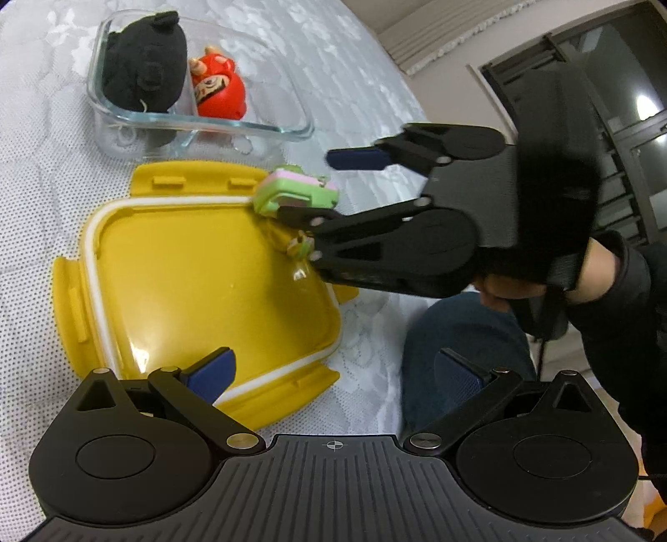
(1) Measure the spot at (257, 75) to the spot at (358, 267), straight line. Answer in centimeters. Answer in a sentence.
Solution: Measured point to point, the spot at (257, 75) and the spot at (358, 267) are 30.1 cm apart.
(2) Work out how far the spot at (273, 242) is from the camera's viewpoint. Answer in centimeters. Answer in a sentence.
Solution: Relative to the camera, the spot at (273, 242) sits at a depth of 24.2 cm.
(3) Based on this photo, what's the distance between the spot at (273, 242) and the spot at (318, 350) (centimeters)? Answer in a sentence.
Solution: The straight-line distance between the spot at (273, 242) and the spot at (318, 350) is 9.2 cm.
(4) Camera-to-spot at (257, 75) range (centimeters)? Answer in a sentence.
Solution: The spot at (257, 75) has a depth from the camera of 30.8 cm.
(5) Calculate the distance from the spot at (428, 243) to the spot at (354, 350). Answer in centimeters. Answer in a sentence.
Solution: In the real scene, the spot at (428, 243) and the spot at (354, 350) are separated by 15.8 cm, point to point.
